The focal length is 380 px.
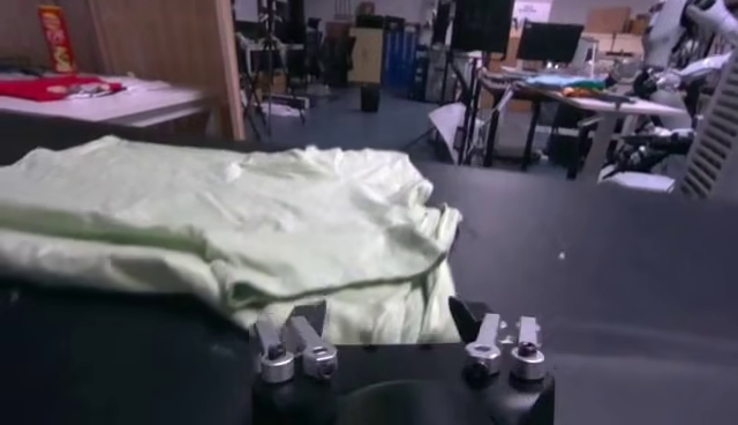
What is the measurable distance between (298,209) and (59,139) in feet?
1.64

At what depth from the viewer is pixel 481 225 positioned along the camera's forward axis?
413 millimetres

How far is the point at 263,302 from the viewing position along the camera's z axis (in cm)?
27.1

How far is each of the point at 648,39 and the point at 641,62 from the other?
0.488 ft

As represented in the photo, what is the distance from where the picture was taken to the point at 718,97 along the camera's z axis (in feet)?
3.44

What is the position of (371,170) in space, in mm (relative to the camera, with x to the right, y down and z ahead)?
(1, -69, 545)

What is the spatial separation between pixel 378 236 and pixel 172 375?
0.19 meters

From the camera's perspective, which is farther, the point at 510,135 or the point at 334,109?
the point at 334,109

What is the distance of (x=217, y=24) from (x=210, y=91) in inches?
10.04

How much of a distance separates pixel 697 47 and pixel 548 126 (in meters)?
1.66

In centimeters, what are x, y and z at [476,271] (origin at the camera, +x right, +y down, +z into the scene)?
(9.3, 4.7, 33.5)

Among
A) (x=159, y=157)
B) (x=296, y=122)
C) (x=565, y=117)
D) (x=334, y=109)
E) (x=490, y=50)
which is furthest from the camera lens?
(x=334, y=109)

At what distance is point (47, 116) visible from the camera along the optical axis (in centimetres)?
74.5

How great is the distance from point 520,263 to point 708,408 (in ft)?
0.52

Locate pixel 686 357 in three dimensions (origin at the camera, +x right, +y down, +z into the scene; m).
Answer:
(0.214, 0.094, 0.255)

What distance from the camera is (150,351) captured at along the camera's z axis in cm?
23.7

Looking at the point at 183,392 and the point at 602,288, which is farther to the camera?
the point at 602,288

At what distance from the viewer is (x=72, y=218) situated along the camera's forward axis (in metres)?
0.32

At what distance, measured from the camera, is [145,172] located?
0.48 metres

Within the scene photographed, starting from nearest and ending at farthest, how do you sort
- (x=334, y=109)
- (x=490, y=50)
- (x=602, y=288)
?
(x=602, y=288), (x=490, y=50), (x=334, y=109)

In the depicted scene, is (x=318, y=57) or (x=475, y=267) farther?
(x=318, y=57)

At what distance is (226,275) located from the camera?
0.870 feet

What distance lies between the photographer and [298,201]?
0.42 metres
